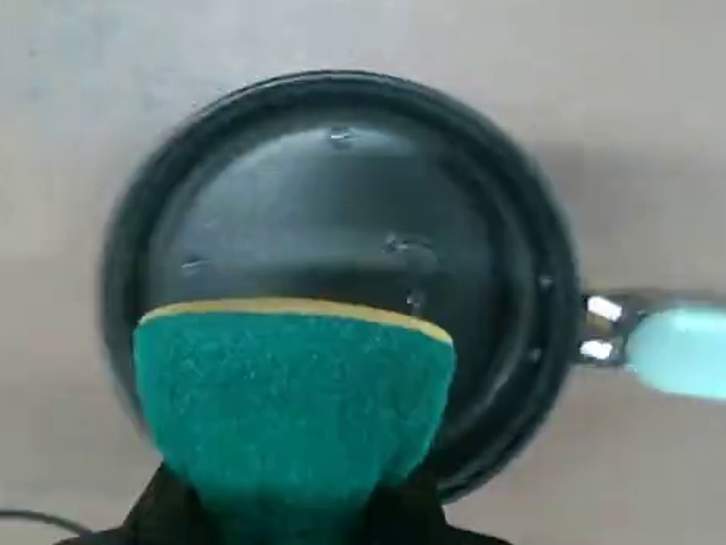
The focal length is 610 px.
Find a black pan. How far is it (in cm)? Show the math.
Location: (348, 201)
Endpoints: (119, 203), (576, 332)
Size in the image = sqrt((576 - 119)^2 + (332 - 203)^2) = 475 px
Real size: about 15.9 cm
Distance from the camera = focal length * real size / size in the image = 610 * 15.9 / 475 = 20.4 cm
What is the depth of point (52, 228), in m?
0.234
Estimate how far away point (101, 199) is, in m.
0.229
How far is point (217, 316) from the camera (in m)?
0.119
